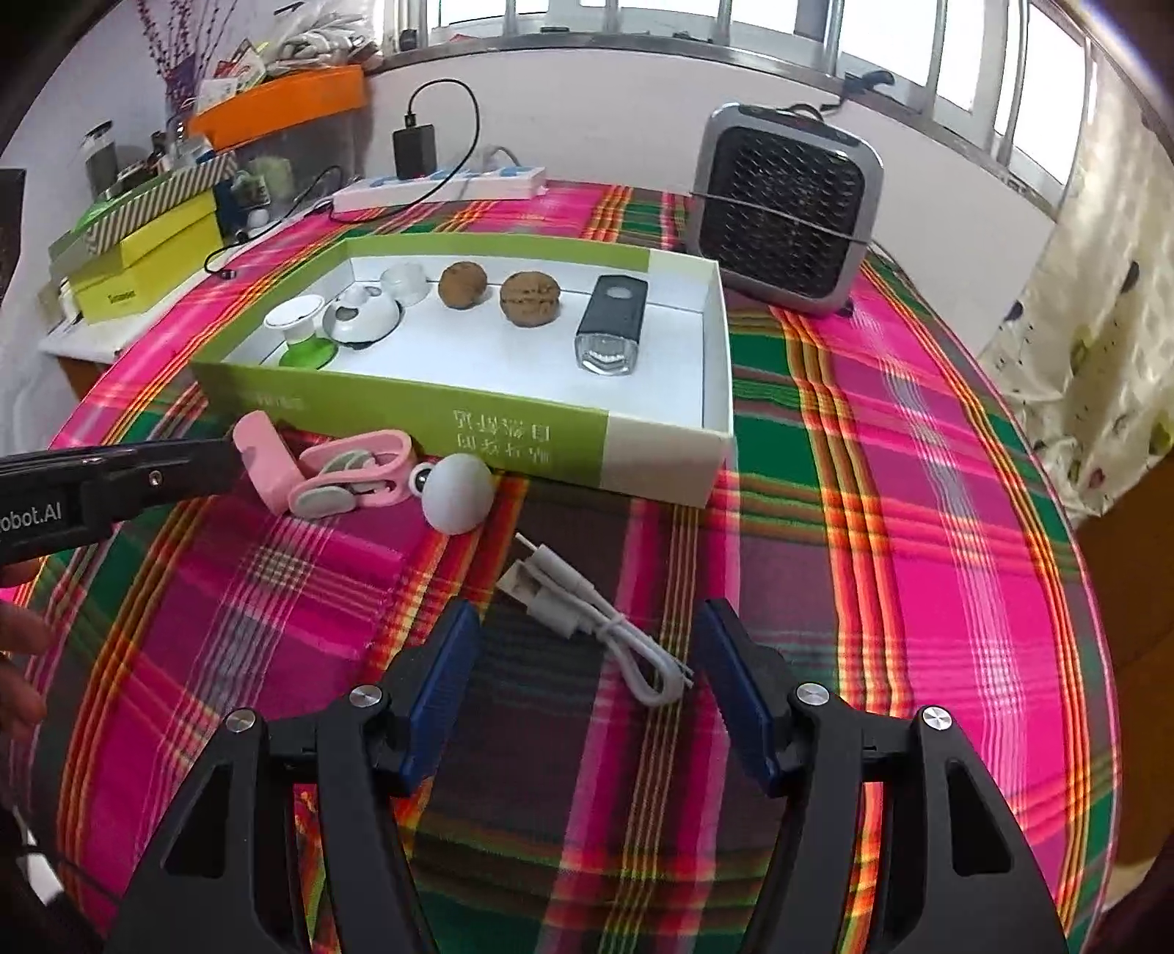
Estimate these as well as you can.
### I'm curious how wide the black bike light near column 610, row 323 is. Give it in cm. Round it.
3 cm

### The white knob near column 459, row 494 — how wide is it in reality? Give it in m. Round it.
0.02 m

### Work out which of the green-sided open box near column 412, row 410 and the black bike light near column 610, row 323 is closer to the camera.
the green-sided open box

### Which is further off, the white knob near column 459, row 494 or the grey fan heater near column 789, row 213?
the grey fan heater

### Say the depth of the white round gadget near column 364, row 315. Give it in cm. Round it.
20 cm

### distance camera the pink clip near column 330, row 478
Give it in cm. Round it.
13 cm

